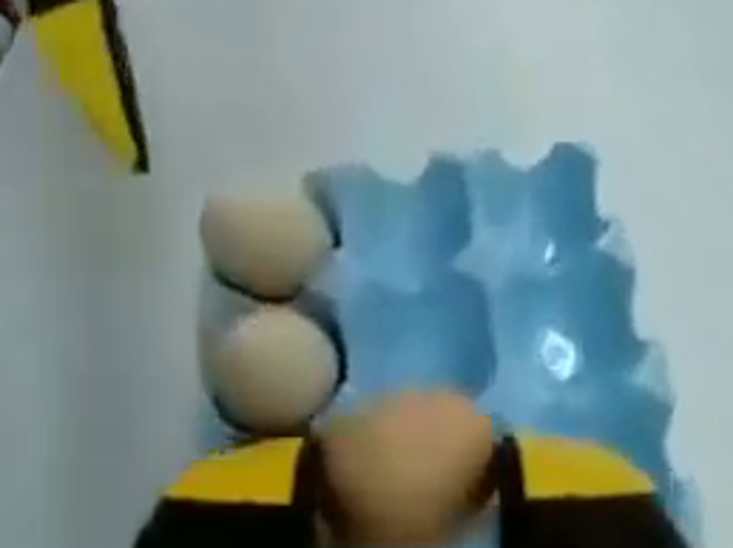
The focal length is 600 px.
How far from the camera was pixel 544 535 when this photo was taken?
0.249ft

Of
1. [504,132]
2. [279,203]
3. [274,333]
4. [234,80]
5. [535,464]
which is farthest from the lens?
[234,80]

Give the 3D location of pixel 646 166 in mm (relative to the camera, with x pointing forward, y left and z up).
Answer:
(233, -120, 43)

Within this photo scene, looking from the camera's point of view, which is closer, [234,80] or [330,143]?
[330,143]

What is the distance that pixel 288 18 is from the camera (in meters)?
0.310

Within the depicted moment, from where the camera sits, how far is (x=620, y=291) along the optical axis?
0.184 metres

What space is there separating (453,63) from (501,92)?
30 mm

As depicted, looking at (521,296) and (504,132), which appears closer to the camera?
(521,296)

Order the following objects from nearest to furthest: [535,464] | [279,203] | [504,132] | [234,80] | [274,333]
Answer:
1. [535,464]
2. [274,333]
3. [279,203]
4. [504,132]
5. [234,80]

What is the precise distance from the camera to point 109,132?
5.31 inches

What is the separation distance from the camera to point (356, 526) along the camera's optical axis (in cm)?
10.7

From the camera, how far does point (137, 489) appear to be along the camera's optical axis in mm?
205

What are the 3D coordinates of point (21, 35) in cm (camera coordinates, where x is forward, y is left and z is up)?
(35.7, 25.7, 16.0)

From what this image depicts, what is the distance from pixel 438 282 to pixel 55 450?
169 mm

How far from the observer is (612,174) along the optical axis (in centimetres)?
23.4

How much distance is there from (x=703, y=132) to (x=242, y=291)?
20.9 centimetres

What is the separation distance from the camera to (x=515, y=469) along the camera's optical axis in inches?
4.07

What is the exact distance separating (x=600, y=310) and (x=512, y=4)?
0.188 m

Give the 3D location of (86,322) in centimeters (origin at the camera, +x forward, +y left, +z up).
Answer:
(24.0, 12.1, -2.5)

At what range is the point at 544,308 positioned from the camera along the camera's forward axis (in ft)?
0.631

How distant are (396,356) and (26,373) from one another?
0.167 metres

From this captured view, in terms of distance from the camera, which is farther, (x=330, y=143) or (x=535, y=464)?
(x=330, y=143)

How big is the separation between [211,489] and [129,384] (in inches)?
6.03
